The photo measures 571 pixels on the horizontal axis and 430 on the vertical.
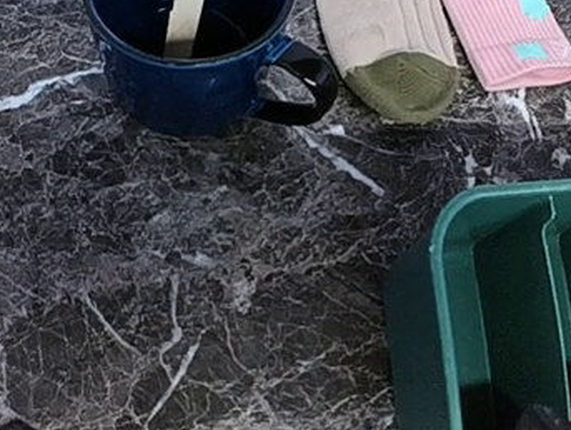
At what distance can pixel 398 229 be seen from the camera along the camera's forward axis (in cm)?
29.4

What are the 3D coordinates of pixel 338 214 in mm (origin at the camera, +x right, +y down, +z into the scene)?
(27, 0, 291)

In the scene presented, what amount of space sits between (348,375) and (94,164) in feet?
0.536

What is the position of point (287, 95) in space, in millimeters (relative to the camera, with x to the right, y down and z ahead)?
(1, -51, 243)

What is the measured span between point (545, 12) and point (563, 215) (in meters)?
0.167

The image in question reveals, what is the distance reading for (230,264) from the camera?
27.5 cm

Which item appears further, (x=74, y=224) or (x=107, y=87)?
(x=107, y=87)

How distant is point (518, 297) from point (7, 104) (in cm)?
27.5

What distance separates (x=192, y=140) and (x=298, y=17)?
0.324ft

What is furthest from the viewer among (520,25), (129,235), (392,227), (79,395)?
(520,25)

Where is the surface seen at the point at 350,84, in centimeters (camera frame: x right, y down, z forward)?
(3.5, -7.0, 30.3)

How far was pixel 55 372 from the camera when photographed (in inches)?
9.77

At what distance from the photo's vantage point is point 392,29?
32.0cm

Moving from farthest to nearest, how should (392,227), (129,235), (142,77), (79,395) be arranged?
(392,227) → (129,235) → (79,395) → (142,77)

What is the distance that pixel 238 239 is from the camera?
27.9 centimetres

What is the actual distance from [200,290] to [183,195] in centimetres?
4.8

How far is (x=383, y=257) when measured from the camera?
11.38 inches

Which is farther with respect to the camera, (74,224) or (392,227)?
(392,227)

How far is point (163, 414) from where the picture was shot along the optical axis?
0.252 meters

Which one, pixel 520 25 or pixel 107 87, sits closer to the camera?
pixel 107 87

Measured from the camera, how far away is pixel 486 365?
0.280 meters

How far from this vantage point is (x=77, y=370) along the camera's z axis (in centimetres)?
25.0

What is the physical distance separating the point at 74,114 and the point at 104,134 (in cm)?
2.0
